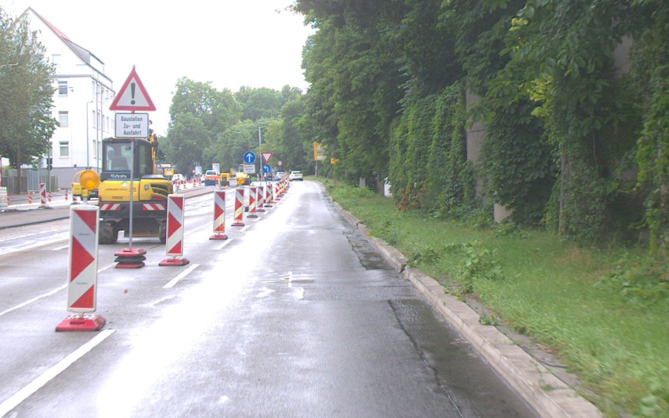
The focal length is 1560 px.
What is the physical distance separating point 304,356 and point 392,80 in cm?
5353

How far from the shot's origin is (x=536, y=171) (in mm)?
35378

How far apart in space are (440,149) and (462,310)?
38.6m

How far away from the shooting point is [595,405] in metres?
9.75

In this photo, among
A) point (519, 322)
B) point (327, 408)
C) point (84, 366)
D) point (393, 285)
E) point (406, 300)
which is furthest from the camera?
point (393, 285)

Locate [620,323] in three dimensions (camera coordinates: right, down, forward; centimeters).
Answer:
(245, 97, 1332)

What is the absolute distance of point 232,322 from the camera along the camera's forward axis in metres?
16.8

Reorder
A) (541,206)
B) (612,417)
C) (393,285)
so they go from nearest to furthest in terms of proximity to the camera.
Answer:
1. (612,417)
2. (393,285)
3. (541,206)

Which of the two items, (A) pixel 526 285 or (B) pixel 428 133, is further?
(B) pixel 428 133

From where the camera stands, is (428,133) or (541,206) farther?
(428,133)

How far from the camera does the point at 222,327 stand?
52.7ft

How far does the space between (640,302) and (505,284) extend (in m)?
3.81

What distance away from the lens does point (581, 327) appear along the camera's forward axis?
12.4 m

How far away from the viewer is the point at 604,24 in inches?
745

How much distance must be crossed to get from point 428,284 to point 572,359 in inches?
405

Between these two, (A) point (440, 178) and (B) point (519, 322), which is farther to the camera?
(A) point (440, 178)

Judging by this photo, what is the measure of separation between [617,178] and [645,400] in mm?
14305

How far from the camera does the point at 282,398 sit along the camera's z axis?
11117 mm

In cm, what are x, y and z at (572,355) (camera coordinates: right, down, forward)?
(184, 112, 1204)

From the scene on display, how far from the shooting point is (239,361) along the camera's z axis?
1345 cm

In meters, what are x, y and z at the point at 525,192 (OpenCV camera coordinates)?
(4.45, -0.38, 36.31)

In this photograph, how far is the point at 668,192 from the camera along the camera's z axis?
19159 mm

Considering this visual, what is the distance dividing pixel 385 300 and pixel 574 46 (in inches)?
164
